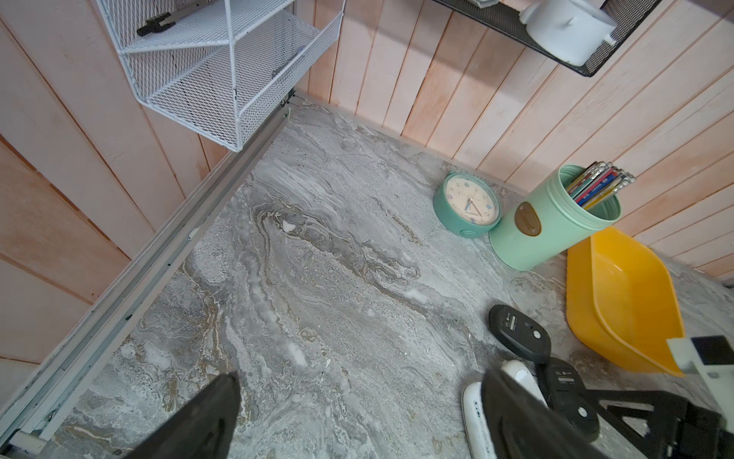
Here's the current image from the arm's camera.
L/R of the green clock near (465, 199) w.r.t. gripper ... Right.
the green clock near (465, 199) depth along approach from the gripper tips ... 39cm.
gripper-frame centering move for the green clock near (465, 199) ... Right 20cm / down 7cm.
